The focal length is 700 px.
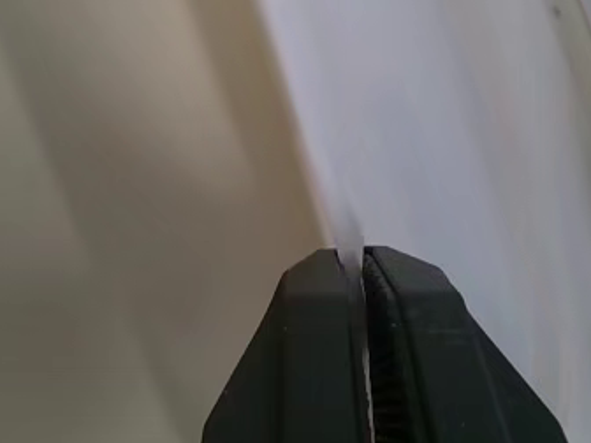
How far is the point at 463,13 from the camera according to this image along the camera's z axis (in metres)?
0.165

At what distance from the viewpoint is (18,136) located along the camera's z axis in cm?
9.8

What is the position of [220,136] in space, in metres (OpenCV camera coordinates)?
(-0.013, -0.014, 0.117)

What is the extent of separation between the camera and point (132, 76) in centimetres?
11.0

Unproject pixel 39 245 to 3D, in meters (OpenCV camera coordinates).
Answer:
(-0.036, 0.003, 0.097)

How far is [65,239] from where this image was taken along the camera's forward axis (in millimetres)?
99

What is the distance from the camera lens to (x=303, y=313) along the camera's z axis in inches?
2.99

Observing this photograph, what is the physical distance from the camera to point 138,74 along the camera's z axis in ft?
0.361

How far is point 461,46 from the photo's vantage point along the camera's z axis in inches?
6.35

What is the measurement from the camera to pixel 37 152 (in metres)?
0.099

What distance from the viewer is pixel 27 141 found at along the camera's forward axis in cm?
9.9

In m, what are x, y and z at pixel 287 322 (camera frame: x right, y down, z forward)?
(-0.001, 0.011, 0.074)
